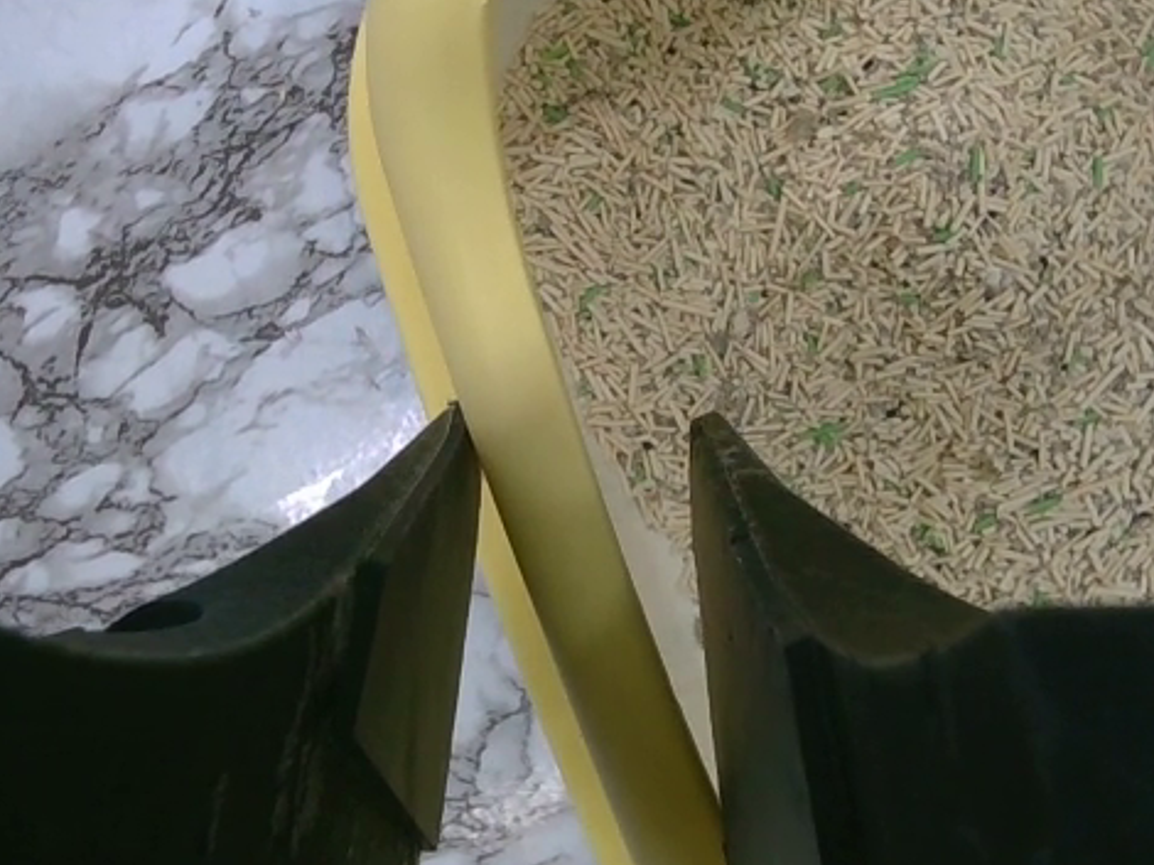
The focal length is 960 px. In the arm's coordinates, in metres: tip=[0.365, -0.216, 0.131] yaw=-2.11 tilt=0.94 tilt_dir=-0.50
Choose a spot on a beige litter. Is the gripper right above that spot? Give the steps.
Beige litter: at (968, 165)
Spot straight below the gripper: (586, 435)
Gap right in the image ≈ 0.086 m
Gap up in the image ≈ 0.061 m
Image right, in the arm's axes = (cos(yaw), sin(yaw)) = (cos(-2.11), sin(-2.11)) = (-0.513, -0.858)
Image up, in the arm's axes = (-sin(yaw), cos(yaw)) = (0.858, -0.513)
Move = gap right * image right + gap up * image up = 0.086 * (-0.513, -0.858) + 0.061 * (0.858, -0.513) = (0.008, -0.105) m
Target = tip + move = (0.365, -0.216) + (0.008, -0.105) = (0.373, -0.321) m
Length of the move = sqrt(0.008^2 + (-0.105)^2) = 0.105 m
Lined up (within 0.02 m)? 0.105 >= 0.02, so no
